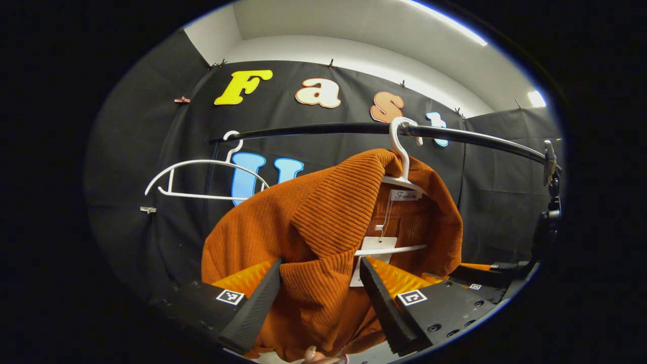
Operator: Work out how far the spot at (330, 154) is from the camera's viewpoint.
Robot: roughly 69.8 centimeters
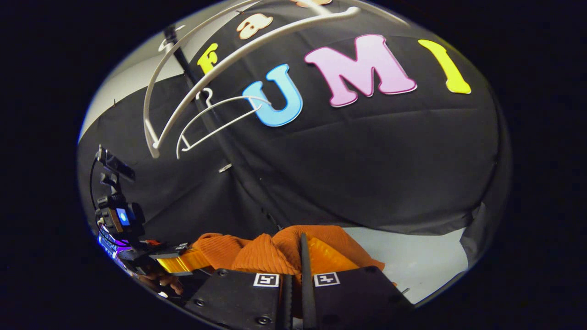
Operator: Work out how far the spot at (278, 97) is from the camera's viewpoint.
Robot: roughly 57.2 centimeters
